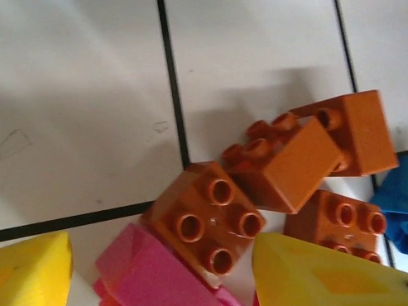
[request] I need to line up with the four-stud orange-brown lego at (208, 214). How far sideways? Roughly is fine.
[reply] 16 millimetres to the right
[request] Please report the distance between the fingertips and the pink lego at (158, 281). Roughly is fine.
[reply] approx. 9 millimetres
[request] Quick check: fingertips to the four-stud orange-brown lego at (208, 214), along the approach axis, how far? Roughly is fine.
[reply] approx. 18 millimetres
